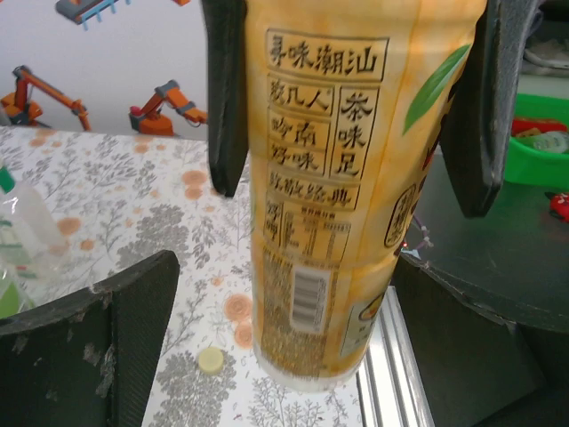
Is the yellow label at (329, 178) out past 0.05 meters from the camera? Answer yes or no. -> yes
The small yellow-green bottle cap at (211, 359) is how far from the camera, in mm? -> approx. 409 millimeters
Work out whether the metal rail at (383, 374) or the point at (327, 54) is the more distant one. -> the metal rail at (383, 374)
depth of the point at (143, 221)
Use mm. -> approx. 558 millimeters
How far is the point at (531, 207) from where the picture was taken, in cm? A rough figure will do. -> approx. 66 centimeters
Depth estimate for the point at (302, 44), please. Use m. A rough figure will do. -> approx. 0.08 meters
